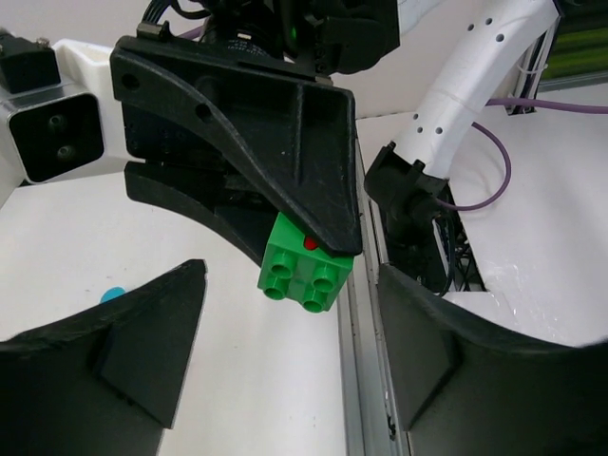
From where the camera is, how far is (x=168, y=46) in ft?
0.511

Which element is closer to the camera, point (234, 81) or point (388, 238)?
point (234, 81)

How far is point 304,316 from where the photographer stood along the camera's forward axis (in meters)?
0.500

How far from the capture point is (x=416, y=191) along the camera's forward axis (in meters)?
0.427

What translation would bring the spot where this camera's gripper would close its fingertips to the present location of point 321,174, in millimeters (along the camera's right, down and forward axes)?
(13, -40, 0)

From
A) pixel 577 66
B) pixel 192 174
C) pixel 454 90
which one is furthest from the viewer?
pixel 577 66

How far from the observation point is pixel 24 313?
1.919 feet

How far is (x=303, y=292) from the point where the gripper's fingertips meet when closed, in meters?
0.010

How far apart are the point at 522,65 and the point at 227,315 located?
624 mm

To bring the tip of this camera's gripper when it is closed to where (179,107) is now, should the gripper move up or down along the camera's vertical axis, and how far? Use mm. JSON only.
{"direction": "up", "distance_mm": 66}

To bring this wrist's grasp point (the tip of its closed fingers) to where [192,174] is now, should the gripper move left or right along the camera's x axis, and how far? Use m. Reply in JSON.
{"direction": "left", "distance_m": 0.052}

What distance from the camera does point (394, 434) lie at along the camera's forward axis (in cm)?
40.3

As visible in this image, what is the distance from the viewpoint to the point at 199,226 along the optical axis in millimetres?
639

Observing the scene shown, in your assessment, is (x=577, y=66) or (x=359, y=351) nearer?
(x=359, y=351)

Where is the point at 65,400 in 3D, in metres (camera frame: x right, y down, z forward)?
(-0.042, 0.030, 0.065)

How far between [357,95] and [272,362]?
49.6cm

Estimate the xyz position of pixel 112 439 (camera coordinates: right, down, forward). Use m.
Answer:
(-0.043, 0.046, 0.082)

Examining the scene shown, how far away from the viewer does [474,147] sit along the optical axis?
0.642m

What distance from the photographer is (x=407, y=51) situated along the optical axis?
0.627m

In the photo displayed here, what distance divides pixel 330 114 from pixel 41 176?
13.9 centimetres

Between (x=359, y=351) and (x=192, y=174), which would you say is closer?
(x=192, y=174)

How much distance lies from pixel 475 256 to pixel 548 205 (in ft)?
0.477

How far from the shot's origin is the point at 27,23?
59.2 centimetres

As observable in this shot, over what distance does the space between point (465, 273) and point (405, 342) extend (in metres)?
0.438

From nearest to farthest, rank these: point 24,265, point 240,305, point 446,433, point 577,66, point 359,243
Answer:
point 446,433 → point 359,243 → point 240,305 → point 24,265 → point 577,66

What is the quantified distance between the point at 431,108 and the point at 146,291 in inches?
15.06

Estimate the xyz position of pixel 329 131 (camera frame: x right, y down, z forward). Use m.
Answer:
(0.011, -0.045, 0.168)
